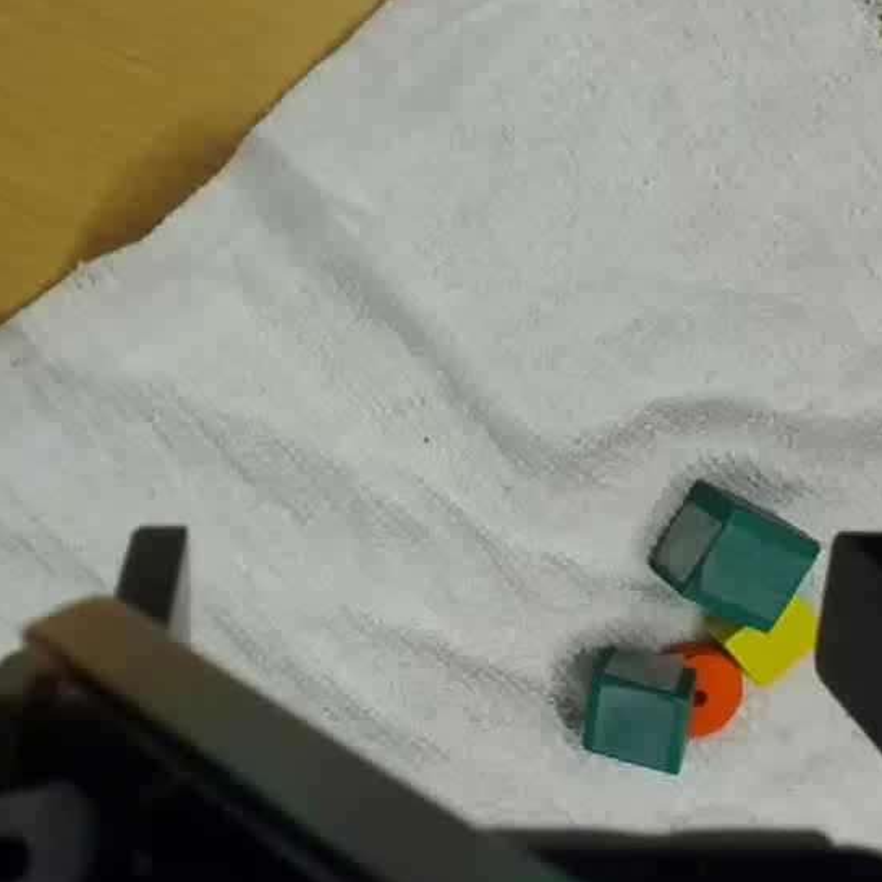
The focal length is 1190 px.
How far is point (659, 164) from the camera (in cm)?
38.7
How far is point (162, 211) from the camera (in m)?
0.37
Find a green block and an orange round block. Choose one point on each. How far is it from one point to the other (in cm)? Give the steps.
Green block: pixel (745, 559), depth ~ 40.5 cm
Orange round block: pixel (712, 690), depth ~ 44.0 cm
Gap in the image plane ~ 5.3 cm
Depth gap = 44.0 - 40.5 = 3.5 cm
Total distance = sqrt(gap in the image plane**2 + depth gap**2) = sqrt(5.3**2 + 3.5**2) = 6.4 cm
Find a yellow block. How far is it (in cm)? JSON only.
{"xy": [771, 641], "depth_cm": 43.9}
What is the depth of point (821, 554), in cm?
41.0
